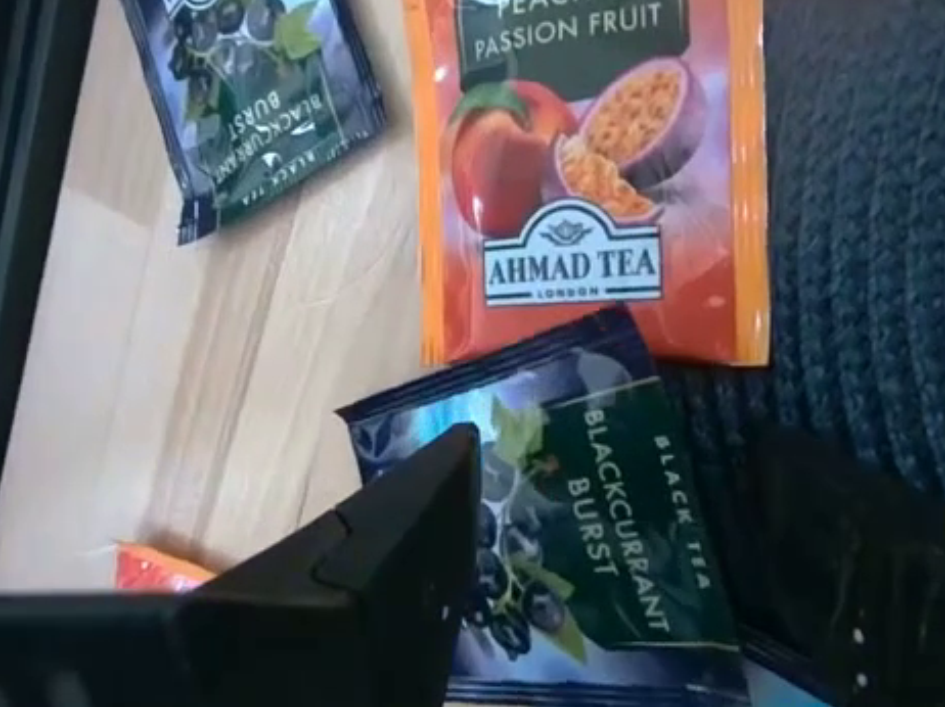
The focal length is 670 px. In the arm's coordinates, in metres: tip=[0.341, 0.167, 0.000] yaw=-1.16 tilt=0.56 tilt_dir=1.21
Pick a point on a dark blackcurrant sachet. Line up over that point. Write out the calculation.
Dark blackcurrant sachet: at (581, 520)
Going straight down, the gripper lands at: (617, 463)
Offset right in the picture ≈ -0.005 m
Offset up in the picture ≈ -0.010 m
Picture right, in the arm's axes = (cos(yaw), sin(yaw)) = (cos(-1.16), sin(-1.16)) = (0.399, -0.917)
Picture up, in the arm's axes = (-sin(yaw), cos(yaw)) = (0.917, 0.399)
Move = offset right * picture right + offset up * picture up = -0.005 * (0.399, -0.917) + (-0.010) * (0.917, 0.399) = (-0.011, 0.001) m
Target = tip + move = (0.341, 0.167) + (-0.011, 0.001) = (0.330, 0.168) m
Distance to move = sqrt((-0.011)^2 + 0.001^2) = 0.011 m
Already lined up (within 0.02 m)? 0.011 < 0.02, so yes
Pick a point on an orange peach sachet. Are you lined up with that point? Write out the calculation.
Orange peach sachet: at (588, 166)
Going straight down, the gripper lands at: (617, 463)
Offset right in the picture ≈ -0.004 m
Offset up in the picture ≈ 0.050 m
Picture right, in the arm's axes = (cos(yaw), sin(yaw)) = (cos(-1.16), sin(-1.16)) = (0.399, -0.917)
Picture up, in the arm's axes = (-sin(yaw), cos(yaw)) = (0.917, 0.399)
Move = offset right * picture right + offset up * picture up = -0.004 * (0.399, -0.917) + 0.050 * (0.917, 0.399) = (0.044, 0.024) m
Target = tip + move = (0.341, 0.167) + (0.044, 0.024) = (0.385, 0.191) m
Distance to move = sqrt(0.044^2 + 0.024^2) = 0.050 m
Lined up (within 0.02 m)? 0.050 >= 0.02, so no
